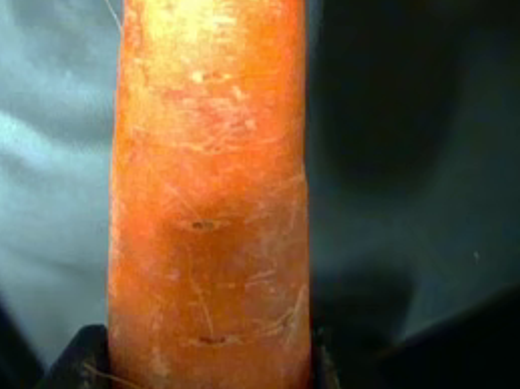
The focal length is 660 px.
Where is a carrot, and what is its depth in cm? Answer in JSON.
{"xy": [209, 291], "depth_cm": 7.6}
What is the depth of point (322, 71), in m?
0.15
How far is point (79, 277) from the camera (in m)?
0.17
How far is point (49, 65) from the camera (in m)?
0.16
